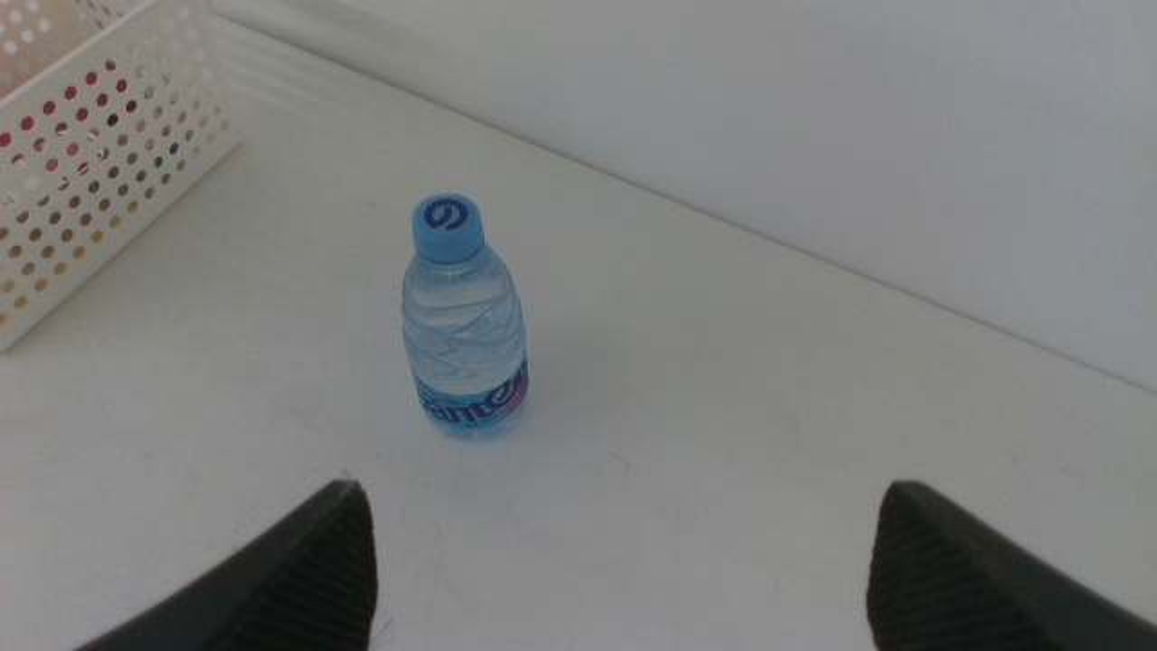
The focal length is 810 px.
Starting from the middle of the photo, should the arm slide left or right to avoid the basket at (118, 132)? Right
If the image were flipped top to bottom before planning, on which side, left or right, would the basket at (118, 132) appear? Left
